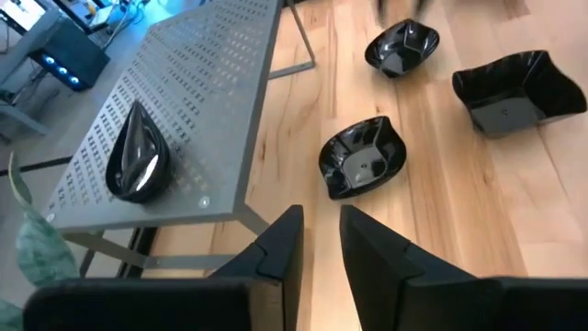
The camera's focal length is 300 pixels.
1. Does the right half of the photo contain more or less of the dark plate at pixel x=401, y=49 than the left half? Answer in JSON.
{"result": "more"}
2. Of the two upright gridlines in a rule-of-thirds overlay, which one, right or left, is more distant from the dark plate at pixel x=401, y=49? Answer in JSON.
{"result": "left"}
